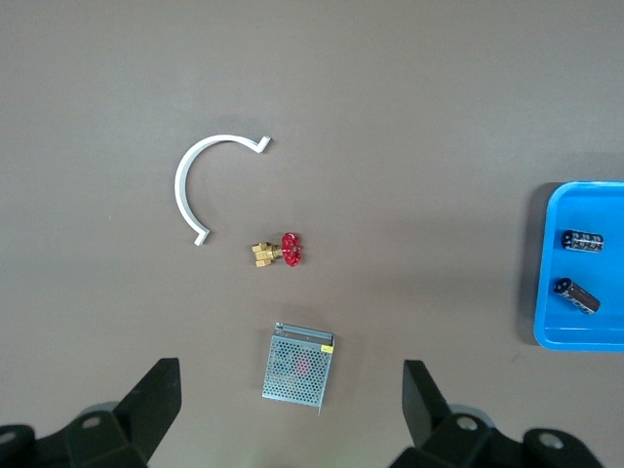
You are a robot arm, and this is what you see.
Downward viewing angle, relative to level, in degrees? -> approx. 80°
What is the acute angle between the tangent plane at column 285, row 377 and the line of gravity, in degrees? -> approx. 85°
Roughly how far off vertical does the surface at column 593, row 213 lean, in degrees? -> approx. 90°
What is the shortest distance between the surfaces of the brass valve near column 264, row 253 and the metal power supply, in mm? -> approx. 102 mm
